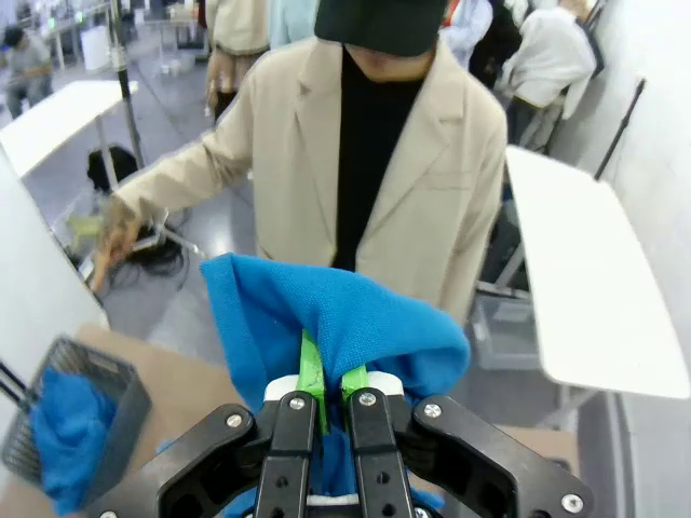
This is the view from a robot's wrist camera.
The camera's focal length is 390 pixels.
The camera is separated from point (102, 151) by 2.09 m.
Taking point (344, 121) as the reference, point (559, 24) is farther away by 1.44 m.
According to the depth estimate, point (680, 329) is 1.36 m from the camera.
